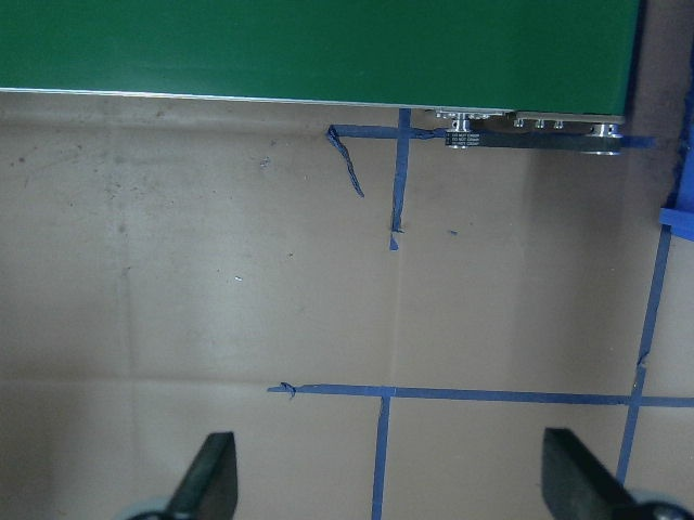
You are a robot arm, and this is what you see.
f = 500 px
Tell me the distance between the camera and the spot at (x=328, y=330). -> 47.1 cm
Tell me the distance between the camera and the spot at (x=558, y=113). -> 35.3 cm
Tell me the distance between the camera and the spot at (x=529, y=138). -> 37.3 cm
